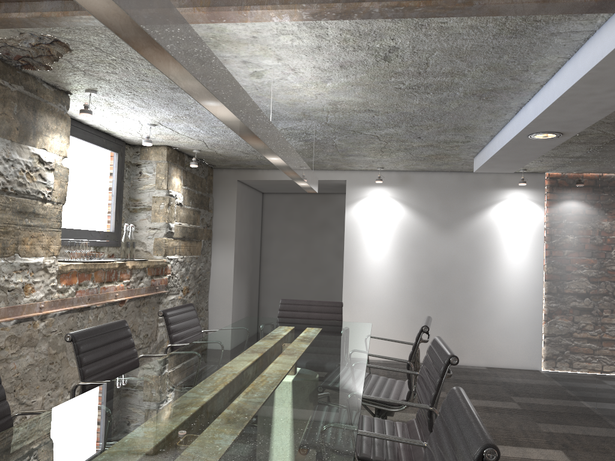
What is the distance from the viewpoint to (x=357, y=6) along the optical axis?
1.86 metres

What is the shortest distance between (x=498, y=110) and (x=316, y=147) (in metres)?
1.84

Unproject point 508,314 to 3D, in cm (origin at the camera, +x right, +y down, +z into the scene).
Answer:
(220, 92, 583)

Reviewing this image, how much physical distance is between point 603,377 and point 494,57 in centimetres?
294

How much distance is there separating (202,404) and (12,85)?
7.18 feet

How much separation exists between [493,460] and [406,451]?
1.14 meters

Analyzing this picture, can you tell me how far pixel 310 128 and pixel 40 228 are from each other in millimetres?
2029

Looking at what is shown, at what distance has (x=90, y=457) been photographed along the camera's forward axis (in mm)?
1233

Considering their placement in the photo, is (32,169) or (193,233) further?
(193,233)

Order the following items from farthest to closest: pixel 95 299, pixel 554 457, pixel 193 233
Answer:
pixel 193 233, pixel 95 299, pixel 554 457

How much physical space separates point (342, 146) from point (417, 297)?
2120 millimetres

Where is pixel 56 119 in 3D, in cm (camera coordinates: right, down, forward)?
(-154, -68, 327)

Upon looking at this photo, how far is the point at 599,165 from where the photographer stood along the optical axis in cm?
437

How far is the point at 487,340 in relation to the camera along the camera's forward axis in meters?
5.85

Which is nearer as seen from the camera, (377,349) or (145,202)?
(145,202)

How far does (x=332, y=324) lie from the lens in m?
3.63

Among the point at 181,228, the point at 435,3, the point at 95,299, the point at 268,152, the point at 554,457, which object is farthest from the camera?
the point at 181,228

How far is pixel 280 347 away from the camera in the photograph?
2696 mm

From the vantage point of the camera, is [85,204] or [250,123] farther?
[85,204]

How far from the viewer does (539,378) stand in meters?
5.37

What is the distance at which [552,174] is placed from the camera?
559cm

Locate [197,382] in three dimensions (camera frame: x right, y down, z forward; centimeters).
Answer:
(-40, 56, 196)

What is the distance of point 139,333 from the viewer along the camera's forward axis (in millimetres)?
4465
